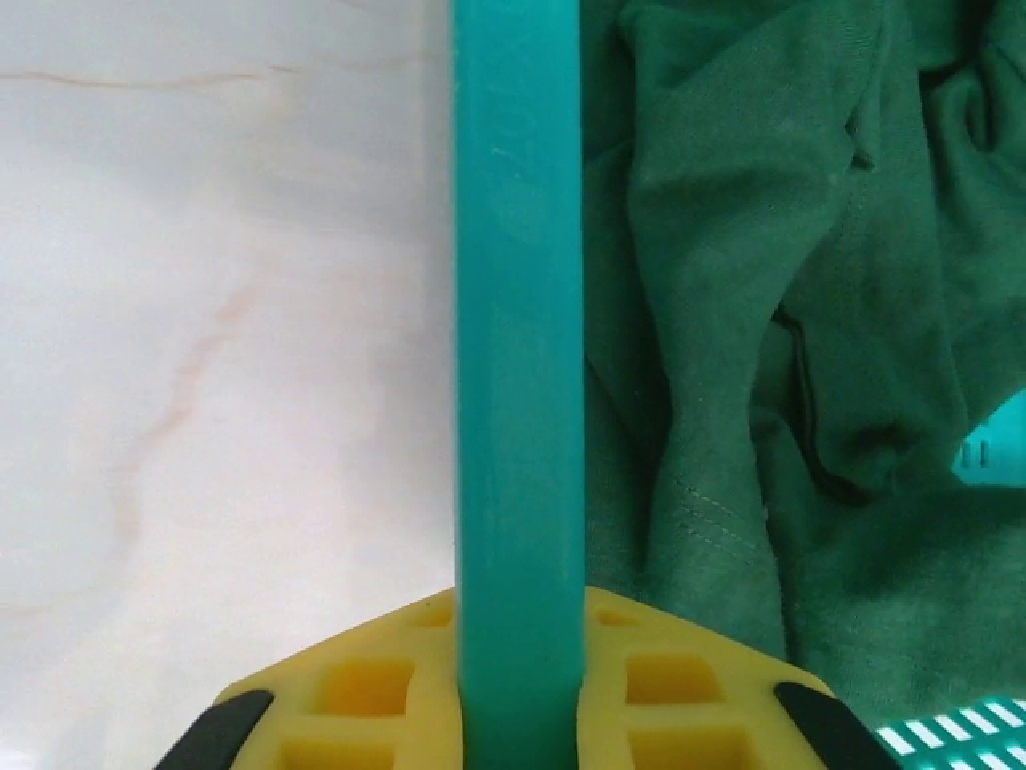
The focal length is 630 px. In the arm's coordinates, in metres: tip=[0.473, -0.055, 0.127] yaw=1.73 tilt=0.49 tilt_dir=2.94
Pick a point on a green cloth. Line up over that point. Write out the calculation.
Green cloth: pixel (807, 167)
Where the gripper would land: (524, 618)
Gap right in the picture ≈ 0.085 m
Gap up in the picture ≈ 0.090 m
Picture right, in the arm's axes = (cos(yaw), sin(yaw)) = (cos(1.73), sin(1.73)) = (-0.159, 0.987)
Picture up, in the arm's axes = (-sin(yaw), cos(yaw)) = (-0.987, -0.159)
Move = gap right × picture right + gap up × picture up = 0.085 × (-0.159, 0.987) + 0.090 × (-0.987, -0.159) = (-0.102, 0.070) m
Goal = tip + move = (0.473, -0.055) + (-0.102, 0.070) = (0.371, 0.015) m
Length of the move = √((-0.102)² + 0.070²) = 0.124 m
Lined up before the move (within 0.02 m)? 0.124 ≥ 0.02, so no
